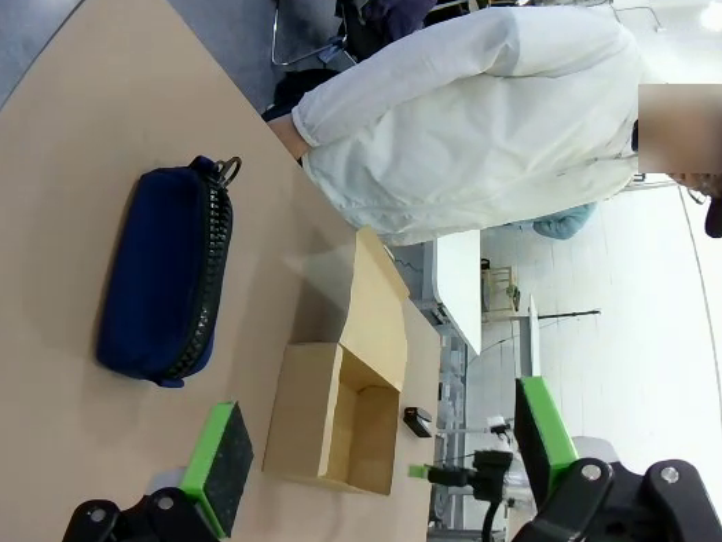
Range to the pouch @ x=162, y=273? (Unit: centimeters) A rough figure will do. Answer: 44 centimeters
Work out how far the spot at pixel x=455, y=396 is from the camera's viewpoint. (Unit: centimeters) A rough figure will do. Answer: 396 centimeters
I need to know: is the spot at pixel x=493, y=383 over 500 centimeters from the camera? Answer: no
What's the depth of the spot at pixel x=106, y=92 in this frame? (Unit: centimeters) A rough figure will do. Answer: 43 centimeters
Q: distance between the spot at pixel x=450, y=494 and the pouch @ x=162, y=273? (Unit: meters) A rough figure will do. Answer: 3.61 meters
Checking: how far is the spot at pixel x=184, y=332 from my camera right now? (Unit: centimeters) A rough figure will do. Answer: 40 centimeters
